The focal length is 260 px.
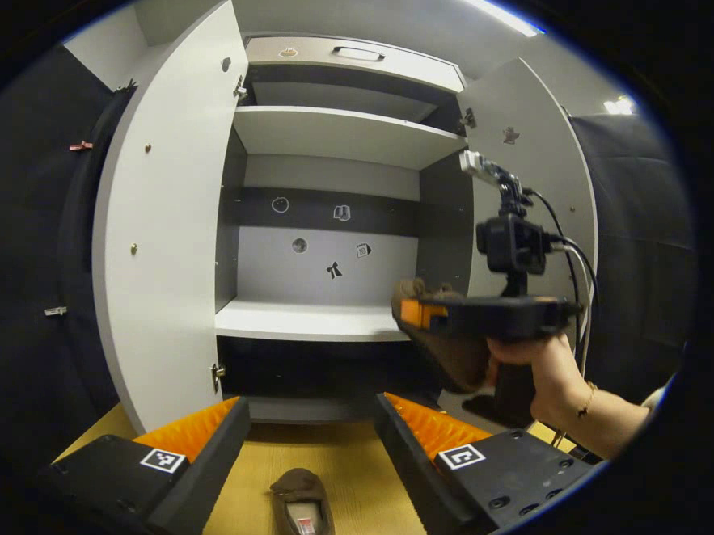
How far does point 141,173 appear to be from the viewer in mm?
146

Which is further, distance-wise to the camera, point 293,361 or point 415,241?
point 415,241

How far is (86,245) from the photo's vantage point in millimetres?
532

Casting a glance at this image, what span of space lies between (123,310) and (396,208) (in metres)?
0.693

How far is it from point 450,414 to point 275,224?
2.167ft

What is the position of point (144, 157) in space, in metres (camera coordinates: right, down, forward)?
(-0.171, -0.112, 0.143)

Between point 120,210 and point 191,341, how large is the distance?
0.215m

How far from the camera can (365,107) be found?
617 millimetres

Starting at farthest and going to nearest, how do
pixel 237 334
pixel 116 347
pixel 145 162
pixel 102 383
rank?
pixel 102 383, pixel 237 334, pixel 145 162, pixel 116 347

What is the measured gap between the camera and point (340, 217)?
68.6 centimetres

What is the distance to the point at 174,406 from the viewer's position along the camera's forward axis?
0.635ft

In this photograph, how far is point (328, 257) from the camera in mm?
689

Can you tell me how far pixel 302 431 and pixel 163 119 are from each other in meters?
0.683

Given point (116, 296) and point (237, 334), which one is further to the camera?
point (237, 334)

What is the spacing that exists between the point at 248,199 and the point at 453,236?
523 millimetres

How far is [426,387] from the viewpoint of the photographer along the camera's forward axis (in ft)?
1.784

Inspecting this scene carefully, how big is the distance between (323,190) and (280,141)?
18.9 cm

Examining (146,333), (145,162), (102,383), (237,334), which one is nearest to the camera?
(145,162)

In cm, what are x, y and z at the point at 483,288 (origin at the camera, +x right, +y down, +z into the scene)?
(23.3, 4.1, 43.4)

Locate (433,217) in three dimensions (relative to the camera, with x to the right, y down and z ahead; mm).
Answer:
(205, -149, 658)

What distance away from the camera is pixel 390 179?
27.97 inches

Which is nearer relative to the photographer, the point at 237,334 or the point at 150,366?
the point at 150,366

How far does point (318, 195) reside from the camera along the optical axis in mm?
667
